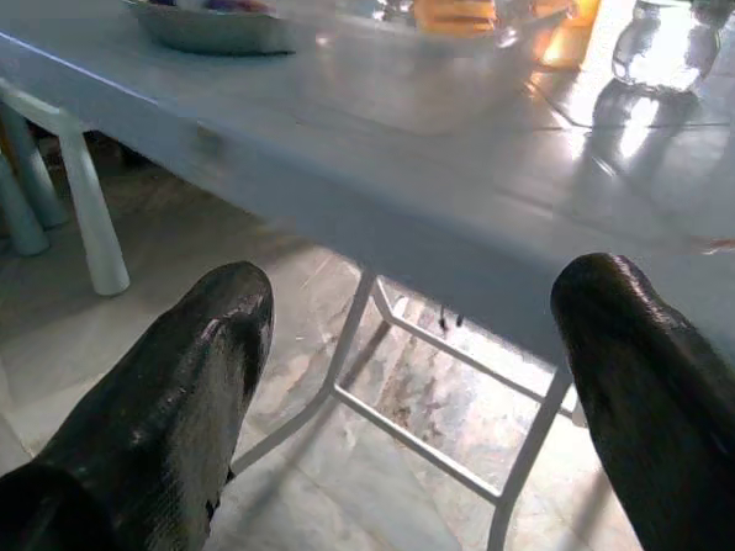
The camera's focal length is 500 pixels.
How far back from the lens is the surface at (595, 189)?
20.4 centimetres
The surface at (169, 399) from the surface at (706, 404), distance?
6.6 centimetres
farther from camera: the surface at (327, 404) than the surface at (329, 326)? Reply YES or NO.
NO
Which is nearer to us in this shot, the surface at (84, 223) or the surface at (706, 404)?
the surface at (706, 404)
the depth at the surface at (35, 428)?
94.0 centimetres
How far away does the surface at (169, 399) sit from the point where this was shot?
6.1 centimetres
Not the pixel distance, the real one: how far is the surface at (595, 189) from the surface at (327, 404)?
87.2 centimetres
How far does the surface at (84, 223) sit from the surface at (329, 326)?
60.4 centimetres
